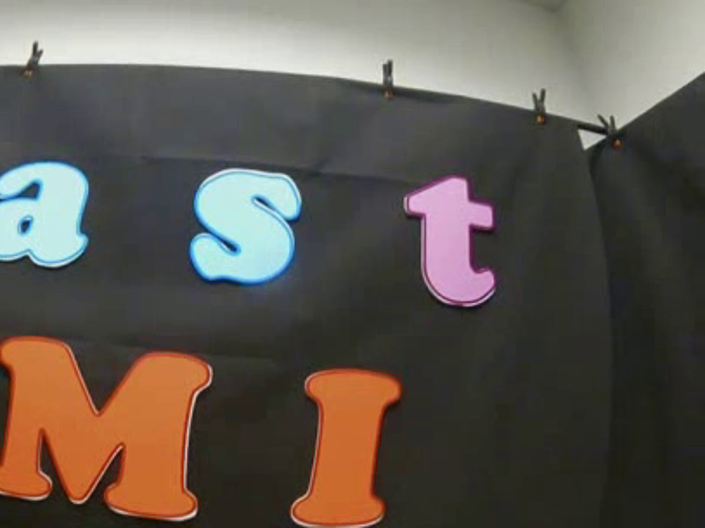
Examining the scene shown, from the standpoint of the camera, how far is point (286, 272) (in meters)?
0.873

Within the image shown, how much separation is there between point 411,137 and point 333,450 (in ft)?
2.157

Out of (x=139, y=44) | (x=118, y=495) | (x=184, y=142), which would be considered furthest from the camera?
(x=139, y=44)

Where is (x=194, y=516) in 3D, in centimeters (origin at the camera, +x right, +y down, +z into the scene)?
(-21.4, 41.8, 70.5)

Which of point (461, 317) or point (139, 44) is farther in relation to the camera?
point (139, 44)

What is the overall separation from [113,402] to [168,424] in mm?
90

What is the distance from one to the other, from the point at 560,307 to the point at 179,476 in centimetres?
73.4

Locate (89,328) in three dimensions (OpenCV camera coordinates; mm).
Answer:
(-388, 106, 749)

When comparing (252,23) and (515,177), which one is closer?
(515,177)

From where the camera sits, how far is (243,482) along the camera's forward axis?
2.441 ft

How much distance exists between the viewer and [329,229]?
921 millimetres

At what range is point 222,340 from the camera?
803mm

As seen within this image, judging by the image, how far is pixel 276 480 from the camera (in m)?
0.758

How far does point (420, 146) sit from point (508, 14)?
1686 millimetres

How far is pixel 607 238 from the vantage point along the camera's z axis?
1109 millimetres

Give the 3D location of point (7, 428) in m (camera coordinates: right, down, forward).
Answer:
(-0.488, 0.269, 0.652)

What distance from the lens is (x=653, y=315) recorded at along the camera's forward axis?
0.969 metres

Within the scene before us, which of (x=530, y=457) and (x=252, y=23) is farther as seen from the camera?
(x=252, y=23)

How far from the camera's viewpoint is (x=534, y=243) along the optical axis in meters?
1.016

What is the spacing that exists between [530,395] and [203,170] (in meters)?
0.709

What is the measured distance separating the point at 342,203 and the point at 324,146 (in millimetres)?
139

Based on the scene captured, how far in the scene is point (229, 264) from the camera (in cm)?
85.1

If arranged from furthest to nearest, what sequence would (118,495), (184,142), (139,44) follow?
(139,44) > (184,142) > (118,495)
